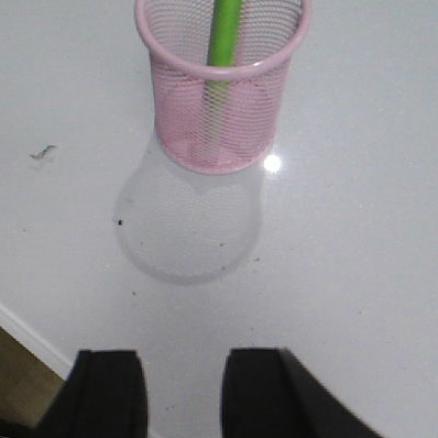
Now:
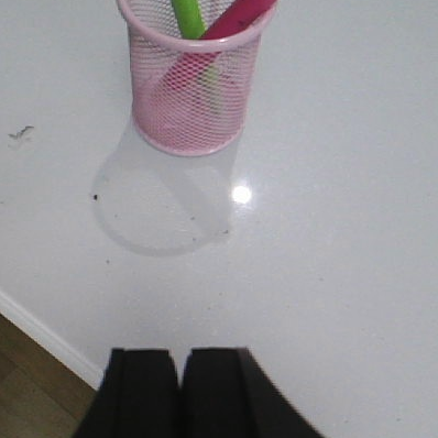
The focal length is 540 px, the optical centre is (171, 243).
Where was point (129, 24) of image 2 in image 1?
[150, 49]
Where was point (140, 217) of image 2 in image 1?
[165, 242]
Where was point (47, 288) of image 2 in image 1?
[72, 320]
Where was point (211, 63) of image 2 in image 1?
[237, 88]
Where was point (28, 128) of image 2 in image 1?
[50, 147]
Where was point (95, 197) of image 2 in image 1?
[119, 222]
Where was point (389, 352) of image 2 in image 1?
[429, 389]
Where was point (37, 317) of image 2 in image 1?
[63, 351]
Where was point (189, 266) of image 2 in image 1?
[217, 295]
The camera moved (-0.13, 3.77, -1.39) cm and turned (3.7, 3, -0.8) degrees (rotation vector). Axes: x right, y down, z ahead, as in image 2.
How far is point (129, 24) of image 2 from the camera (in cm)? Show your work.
Match in image 1: (150, 49)
Lens distortion: small
Corrected for the turn = (150, 49) rotated by (-3.7, -3, 0.8) degrees = (125, 87)
Shift in y = 87 - 24 = 63 px
Pixels from centre = 87 - 243 = -156 px
Depth = (focal length · move down - pixels from centre · move ahead) / shift = (540 · 3.77 - (-156) · (-1.39)) / 63 = (2035.8 - 216.84) / 63 = 1818.96 / 63 = 28.9 cm
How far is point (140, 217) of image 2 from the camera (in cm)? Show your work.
Match in image 1: (165, 242)
Lens distortion: small
Corrected for the turn = (165, 242) rotated by (-3.7, -3, 0.8) degrees = (136, 277)
Shift in y = 277 - 217 = 60 px
Pixels from centre = 277 - 243 = 34 px
Depth = (focal length · move down - pixels from centre · move ahead) / shift = (540 · 3.77 - 34 · (-1.39)) / 60 = (2035.8 - (-47.26)) / 60 = 2083.06 / 60 = 34.7 cm
